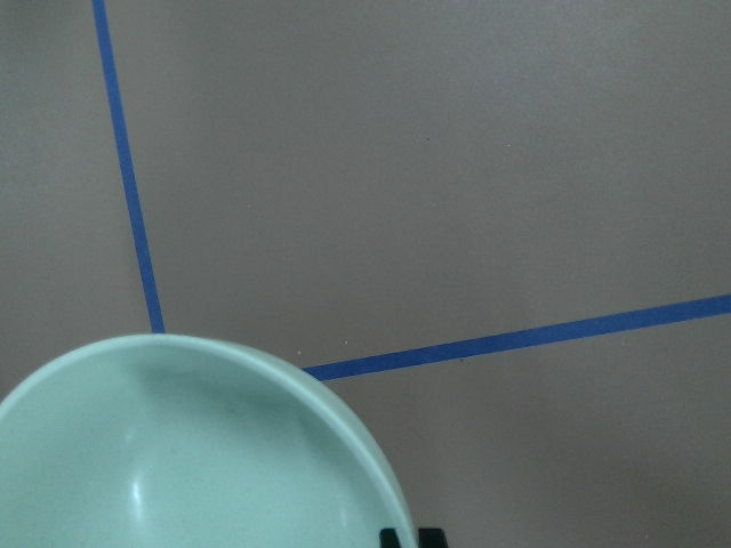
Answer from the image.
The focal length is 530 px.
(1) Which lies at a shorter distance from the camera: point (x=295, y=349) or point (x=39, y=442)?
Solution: Point (x=39, y=442).
